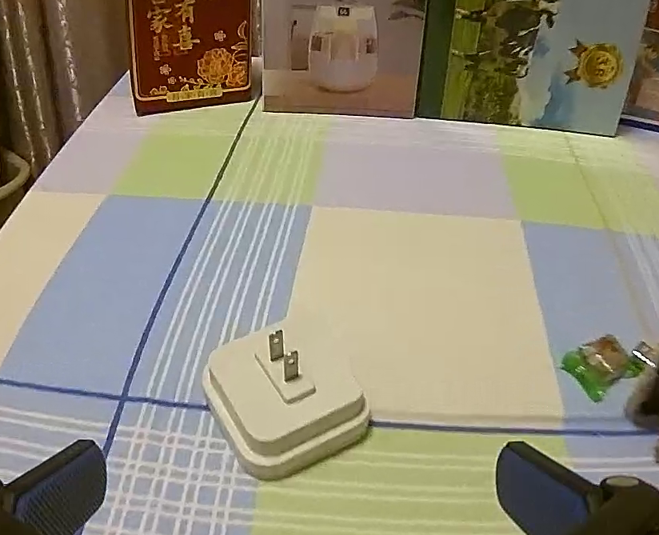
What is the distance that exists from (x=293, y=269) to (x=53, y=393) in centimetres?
15.7

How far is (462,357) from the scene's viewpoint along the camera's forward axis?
31.0cm

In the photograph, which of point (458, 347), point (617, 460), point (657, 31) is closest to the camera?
point (617, 460)

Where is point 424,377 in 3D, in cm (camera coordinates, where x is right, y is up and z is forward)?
(4.9, -5.5, 30.0)

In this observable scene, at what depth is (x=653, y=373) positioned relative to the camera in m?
0.26

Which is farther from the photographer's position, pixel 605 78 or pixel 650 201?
pixel 605 78

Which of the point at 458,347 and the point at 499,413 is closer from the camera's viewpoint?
the point at 499,413

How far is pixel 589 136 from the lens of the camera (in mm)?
531

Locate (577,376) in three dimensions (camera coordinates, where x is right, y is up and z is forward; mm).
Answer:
(134, -57, 299)

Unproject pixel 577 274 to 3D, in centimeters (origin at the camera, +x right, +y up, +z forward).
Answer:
(16.2, -0.3, 36.8)

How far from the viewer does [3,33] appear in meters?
1.26

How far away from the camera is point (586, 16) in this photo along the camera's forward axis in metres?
0.46

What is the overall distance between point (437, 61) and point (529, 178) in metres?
0.13

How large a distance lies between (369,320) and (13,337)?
0.663ft

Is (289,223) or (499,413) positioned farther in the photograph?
(289,223)

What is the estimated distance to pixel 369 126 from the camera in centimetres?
50.8

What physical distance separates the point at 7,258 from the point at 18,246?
0.51 inches

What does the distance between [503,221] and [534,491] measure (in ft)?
1.03

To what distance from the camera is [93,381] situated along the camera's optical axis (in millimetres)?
284

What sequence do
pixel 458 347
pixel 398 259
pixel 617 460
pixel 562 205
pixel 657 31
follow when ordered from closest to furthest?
pixel 617 460 < pixel 458 347 < pixel 398 259 < pixel 562 205 < pixel 657 31

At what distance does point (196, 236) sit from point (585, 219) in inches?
11.05

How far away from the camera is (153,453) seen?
0.838ft

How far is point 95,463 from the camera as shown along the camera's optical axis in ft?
0.41
